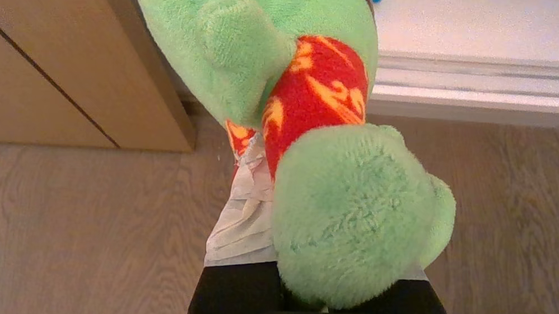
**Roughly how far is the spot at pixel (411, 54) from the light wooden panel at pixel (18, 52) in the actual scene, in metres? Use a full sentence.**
The light wooden panel at pixel (18, 52) lies at a distance from the spot at pixel (411, 54) of about 0.706 m.

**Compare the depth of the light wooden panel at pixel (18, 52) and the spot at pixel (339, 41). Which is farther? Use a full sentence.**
For the light wooden panel at pixel (18, 52) versus the spot at pixel (339, 41), the deeper object is the light wooden panel at pixel (18, 52).

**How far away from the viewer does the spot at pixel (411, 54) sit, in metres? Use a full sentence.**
The camera is separated from the spot at pixel (411, 54) by 0.784 m.

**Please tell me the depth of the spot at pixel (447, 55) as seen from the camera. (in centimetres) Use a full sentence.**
The z-distance from the camera to the spot at pixel (447, 55) is 77.8 cm.

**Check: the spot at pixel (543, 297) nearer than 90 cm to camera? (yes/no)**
Yes

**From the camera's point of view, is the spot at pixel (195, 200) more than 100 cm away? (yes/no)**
No

